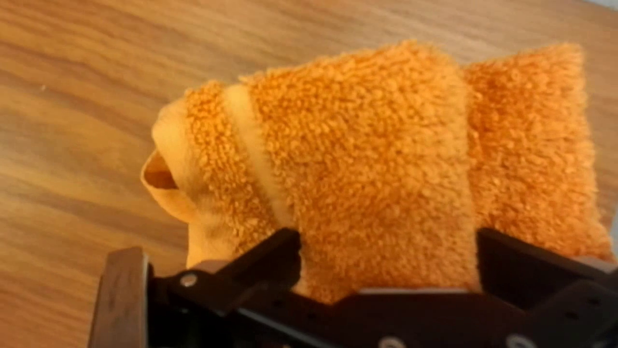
Looking at this photo, would you say the spot at pixel [145, 189] is nearer to the camera than the spot at pixel [303, 244]?
a: No b: Yes
=> a
The spot at pixel [352, 139] closer than the spot at pixel [83, 327]?
a: No b: Yes
=> b
Which one is deeper in the image, the spot at pixel [358, 142] or the spot at pixel [277, 17]?
a: the spot at pixel [277, 17] b: the spot at pixel [358, 142]
=> a
